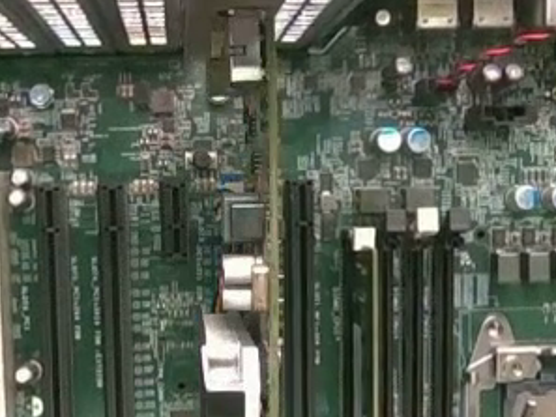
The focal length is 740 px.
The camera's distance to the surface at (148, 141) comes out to 24 cm.
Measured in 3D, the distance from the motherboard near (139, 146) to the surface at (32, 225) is 4 cm.
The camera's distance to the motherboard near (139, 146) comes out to 24 cm.
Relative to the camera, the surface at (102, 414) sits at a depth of 24 cm.
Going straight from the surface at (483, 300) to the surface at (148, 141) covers 13 cm.
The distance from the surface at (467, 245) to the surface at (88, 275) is 13 cm.
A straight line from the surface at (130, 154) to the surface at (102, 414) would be 9 cm long.
